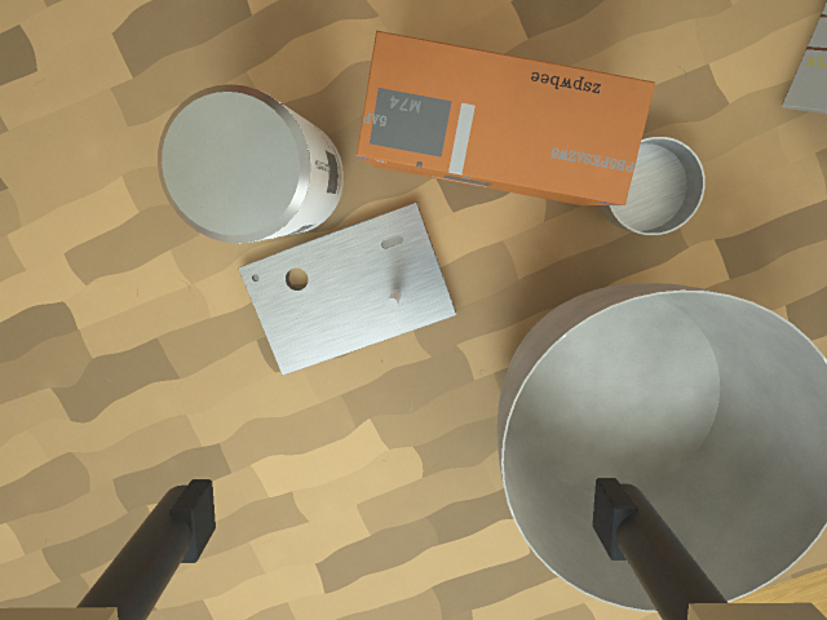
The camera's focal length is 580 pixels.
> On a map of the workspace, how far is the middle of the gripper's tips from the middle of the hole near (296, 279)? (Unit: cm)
9.0
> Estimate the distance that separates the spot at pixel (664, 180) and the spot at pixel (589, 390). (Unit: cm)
14.5
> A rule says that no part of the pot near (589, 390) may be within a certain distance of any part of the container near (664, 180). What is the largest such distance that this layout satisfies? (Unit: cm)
3.0
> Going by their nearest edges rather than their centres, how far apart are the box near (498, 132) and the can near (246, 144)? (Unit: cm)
2.0
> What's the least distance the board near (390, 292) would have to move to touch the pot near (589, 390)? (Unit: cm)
4.5
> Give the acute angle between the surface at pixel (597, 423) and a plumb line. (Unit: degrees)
90
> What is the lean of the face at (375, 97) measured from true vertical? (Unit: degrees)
90
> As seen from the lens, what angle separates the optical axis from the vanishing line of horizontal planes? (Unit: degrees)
80
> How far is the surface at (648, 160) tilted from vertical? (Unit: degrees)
90
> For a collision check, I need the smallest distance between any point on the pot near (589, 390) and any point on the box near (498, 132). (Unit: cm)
4.3
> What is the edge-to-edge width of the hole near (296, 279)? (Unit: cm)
1.5
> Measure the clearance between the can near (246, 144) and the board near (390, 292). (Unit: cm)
0.7
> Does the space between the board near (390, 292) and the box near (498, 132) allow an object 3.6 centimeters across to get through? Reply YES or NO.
NO
